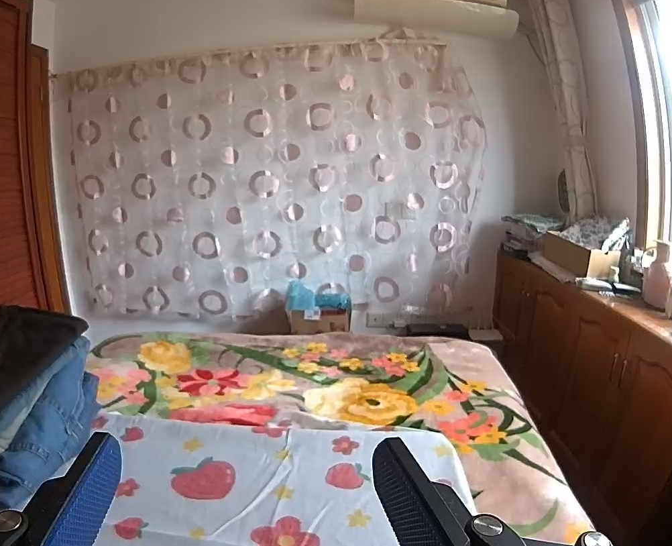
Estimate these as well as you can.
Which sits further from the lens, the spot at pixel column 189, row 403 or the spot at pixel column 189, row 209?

spot at pixel column 189, row 209

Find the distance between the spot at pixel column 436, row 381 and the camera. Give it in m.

1.28

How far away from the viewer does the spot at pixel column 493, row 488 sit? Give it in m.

0.76

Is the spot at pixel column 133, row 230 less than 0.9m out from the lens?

No.

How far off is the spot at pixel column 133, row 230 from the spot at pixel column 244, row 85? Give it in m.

1.01

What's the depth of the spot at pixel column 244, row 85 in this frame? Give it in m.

1.98

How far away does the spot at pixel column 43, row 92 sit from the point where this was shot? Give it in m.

1.78

